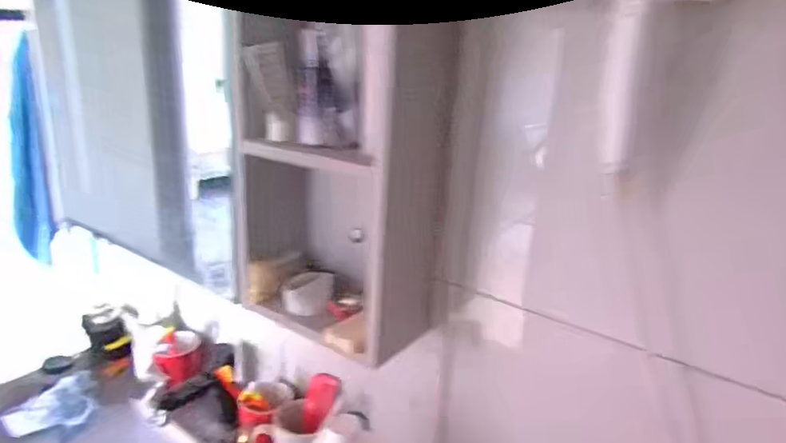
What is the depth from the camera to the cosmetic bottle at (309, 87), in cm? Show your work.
Opposite edges: (304, 27), (310, 145)
Actual size across the view ≈ 13.4 cm
Apparent size = √((310 - 304)² + (145 - 27)²) = 118 px
Focal length ≈ 550 px
Depth = focal length × actual size / apparent size = 550 × 13.4 / 118 = 62.5 cm
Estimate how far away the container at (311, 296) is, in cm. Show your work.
Opposite edges: (280, 293), (333, 293)
Actual size across the view ≈ 6.9 cm
Apparent size = 333 - 280 = 53 px
Depth = focal length × actual size / apparent size = 550 × 6.9 / 53 = 71.6 cm
